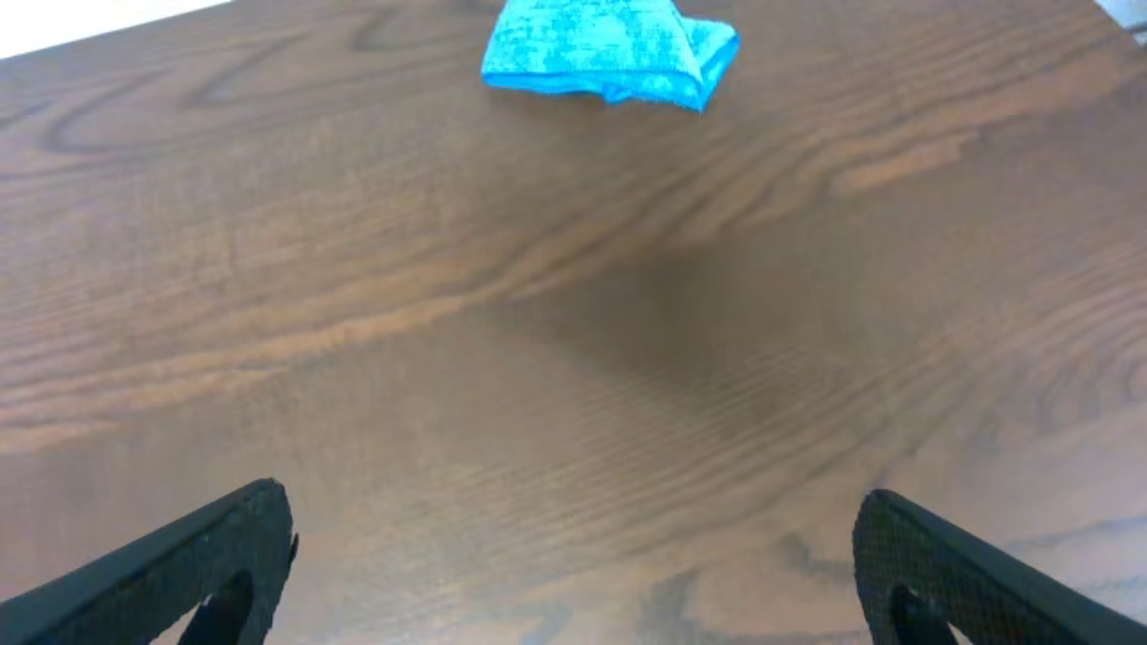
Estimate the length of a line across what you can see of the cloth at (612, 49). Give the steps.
Real size ≈ 17.3 cm
Edge pixels: (492, 39), (731, 59)
Size in pixels = sqrt((731 - 492)^2 + (59 - 39)^2) = 240 px
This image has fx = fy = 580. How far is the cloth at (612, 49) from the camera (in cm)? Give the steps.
Distance = focal length * real size / size in pixels = 580 * 17.3 / 240 = 41.8 cm
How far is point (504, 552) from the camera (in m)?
0.306
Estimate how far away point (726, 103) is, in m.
0.417
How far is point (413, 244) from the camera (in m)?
0.383
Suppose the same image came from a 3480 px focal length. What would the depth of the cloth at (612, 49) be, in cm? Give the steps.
Distance = focal length * real size / size in pixels = 3480 * 17.3 / 240 = 250.8 cm
